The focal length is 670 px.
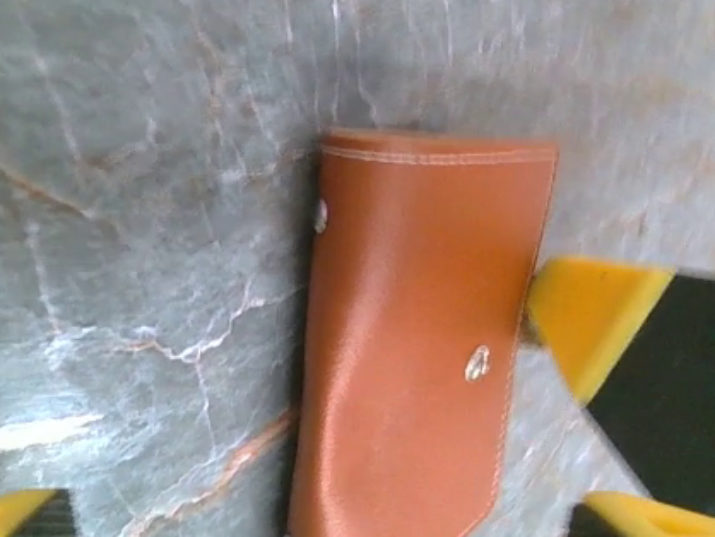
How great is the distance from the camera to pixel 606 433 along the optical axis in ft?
0.492

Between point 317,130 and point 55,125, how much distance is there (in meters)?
0.052

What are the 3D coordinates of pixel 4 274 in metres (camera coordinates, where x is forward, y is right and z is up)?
(0.088, -0.048, -0.001)

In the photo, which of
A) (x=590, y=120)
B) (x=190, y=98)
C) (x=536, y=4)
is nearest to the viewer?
(x=190, y=98)

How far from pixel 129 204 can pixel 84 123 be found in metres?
0.014

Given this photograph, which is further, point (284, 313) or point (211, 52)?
point (284, 313)

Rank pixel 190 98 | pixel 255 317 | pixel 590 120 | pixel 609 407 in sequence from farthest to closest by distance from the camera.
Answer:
1. pixel 590 120
2. pixel 609 407
3. pixel 255 317
4. pixel 190 98

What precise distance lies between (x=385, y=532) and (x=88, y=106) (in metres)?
0.117

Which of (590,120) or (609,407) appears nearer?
(609,407)

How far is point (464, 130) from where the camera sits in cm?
16.8

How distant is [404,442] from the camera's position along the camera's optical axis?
0.154m

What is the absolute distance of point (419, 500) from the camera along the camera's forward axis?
16.7 cm

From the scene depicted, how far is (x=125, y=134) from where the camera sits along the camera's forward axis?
0.097m

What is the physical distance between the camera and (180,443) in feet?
0.397

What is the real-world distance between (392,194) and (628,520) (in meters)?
0.067

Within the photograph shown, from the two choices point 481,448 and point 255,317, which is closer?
point 255,317

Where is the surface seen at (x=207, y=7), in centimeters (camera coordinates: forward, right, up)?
(10.2, -2.3, 4.0)

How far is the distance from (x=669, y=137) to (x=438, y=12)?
188mm

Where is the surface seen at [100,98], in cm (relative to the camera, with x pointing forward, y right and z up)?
(9.2, -3.6, 2.4)

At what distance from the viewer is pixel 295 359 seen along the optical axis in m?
0.140

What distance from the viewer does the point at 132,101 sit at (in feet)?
0.315

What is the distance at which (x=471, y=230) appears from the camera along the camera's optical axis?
0.148m

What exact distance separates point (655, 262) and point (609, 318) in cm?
19.5
